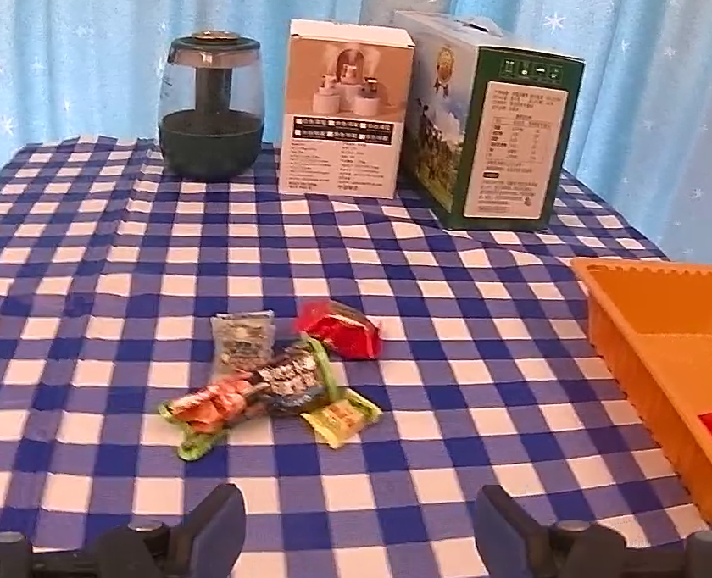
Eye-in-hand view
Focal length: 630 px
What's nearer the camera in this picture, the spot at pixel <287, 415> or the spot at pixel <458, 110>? The spot at pixel <287, 415>
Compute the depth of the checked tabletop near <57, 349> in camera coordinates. 0.434 metres
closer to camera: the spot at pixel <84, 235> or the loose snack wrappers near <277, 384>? The loose snack wrappers near <277, 384>
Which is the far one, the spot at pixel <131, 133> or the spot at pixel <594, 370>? The spot at pixel <131, 133>
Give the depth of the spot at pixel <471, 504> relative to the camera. 0.363 metres
